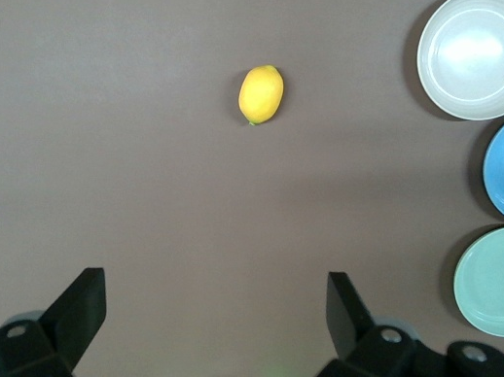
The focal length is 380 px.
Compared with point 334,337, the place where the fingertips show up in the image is higher.
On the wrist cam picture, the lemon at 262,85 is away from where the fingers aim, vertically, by 0.117 m up.
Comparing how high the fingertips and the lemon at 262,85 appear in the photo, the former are lower.
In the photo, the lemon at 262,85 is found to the right of the gripper.
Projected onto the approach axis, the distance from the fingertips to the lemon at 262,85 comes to 0.386 m.
